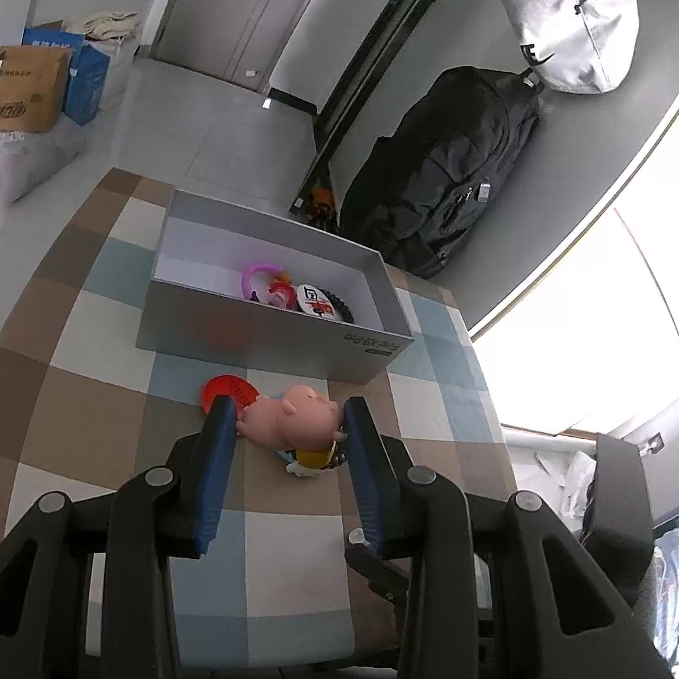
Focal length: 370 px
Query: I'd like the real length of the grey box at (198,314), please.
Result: Around 7.7 inches.
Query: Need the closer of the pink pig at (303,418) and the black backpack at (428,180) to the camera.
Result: The pink pig.
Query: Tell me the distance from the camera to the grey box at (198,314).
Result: Around 7.8 inches.
